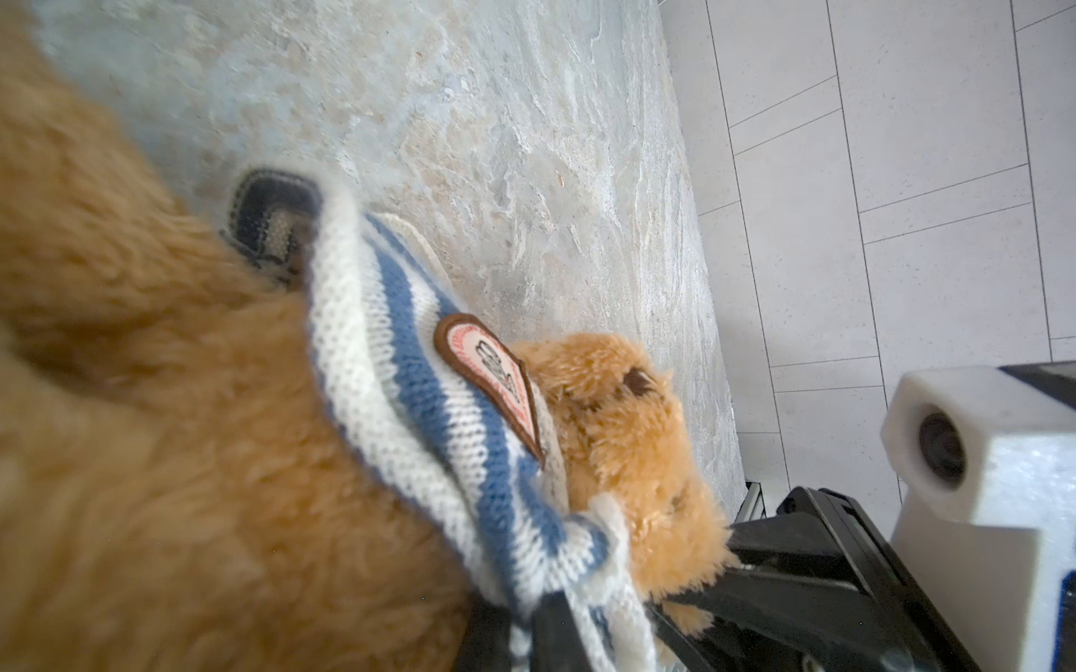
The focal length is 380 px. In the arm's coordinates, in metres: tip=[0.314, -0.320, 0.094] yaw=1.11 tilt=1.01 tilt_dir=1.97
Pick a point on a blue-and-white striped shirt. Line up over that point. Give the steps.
Blue-and-white striped shirt: at (408, 378)
Spot straight below the gripper: (516, 575)
Offset right in the picture ≈ -0.038 m
Offset up in the picture ≈ 0.040 m
Picture right, in the arm's axes = (cos(yaw), sin(yaw)) = (cos(1.11), sin(1.11)) = (0.445, 0.896)
Picture up, in the arm's axes = (-sin(yaw), cos(yaw)) = (-0.896, 0.445)
Move = offset right × picture right + offset up × picture up = -0.038 × (0.445, 0.896) + 0.040 × (-0.896, 0.445) = (-0.053, -0.016) m
Goal = tip + move = (0.314, -0.320) + (-0.053, -0.016) = (0.261, -0.336) m
Length of the move = √((-0.053)² + (-0.016)²) = 0.055 m
Lined up to begin with (within 0.02 m)? 0.055 ≥ 0.02, so no
